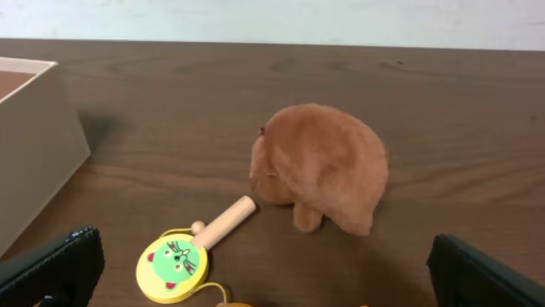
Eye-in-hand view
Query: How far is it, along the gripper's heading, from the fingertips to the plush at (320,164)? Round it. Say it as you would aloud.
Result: fourteen centimetres
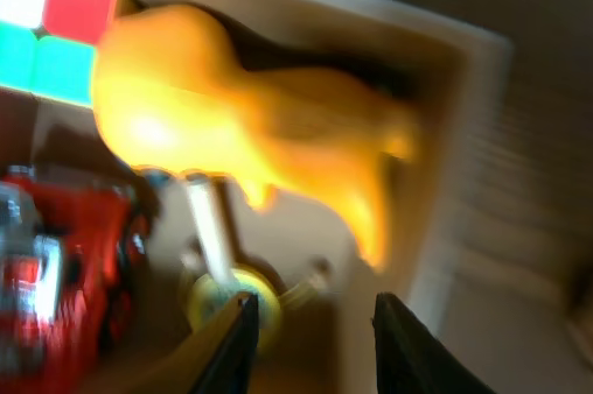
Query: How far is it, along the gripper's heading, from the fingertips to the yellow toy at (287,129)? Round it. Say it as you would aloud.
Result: seven centimetres
